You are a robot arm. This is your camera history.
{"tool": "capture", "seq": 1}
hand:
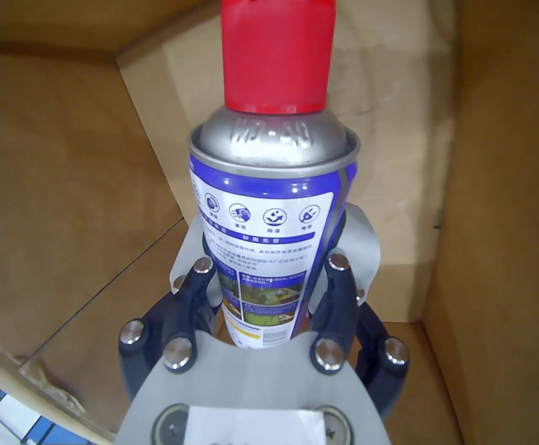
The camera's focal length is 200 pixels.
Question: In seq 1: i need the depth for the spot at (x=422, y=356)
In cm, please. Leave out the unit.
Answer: 17.3

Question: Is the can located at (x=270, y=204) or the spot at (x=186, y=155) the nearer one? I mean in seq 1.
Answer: can located at (x=270, y=204)

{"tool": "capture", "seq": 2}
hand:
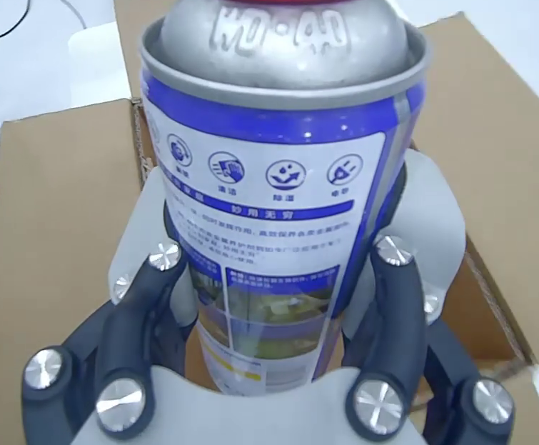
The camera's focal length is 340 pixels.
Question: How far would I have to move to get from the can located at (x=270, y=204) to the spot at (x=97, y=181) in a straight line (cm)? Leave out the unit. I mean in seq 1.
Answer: 13.3

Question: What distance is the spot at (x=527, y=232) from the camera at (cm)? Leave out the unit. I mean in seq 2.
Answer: 25.5

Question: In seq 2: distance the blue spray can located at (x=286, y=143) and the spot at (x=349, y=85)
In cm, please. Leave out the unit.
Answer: 1.5

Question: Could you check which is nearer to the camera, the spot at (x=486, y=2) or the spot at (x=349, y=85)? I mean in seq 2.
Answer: spot at (x=349, y=85)

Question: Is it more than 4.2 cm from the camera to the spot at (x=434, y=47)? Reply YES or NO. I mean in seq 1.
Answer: YES

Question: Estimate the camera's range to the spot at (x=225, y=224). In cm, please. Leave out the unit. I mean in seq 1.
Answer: 7.0

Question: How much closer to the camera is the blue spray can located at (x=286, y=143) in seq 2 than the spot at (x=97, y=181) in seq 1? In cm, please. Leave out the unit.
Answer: 7.0

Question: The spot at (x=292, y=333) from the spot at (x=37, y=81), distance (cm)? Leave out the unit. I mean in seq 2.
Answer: 152.5

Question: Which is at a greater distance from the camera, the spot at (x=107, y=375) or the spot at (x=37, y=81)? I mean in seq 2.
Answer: spot at (x=37, y=81)

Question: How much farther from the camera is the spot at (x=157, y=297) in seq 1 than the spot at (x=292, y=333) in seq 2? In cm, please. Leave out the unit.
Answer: 5.8

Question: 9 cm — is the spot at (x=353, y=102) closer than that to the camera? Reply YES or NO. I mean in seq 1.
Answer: NO

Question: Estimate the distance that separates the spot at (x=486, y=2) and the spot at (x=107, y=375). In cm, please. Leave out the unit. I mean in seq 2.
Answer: 222.6

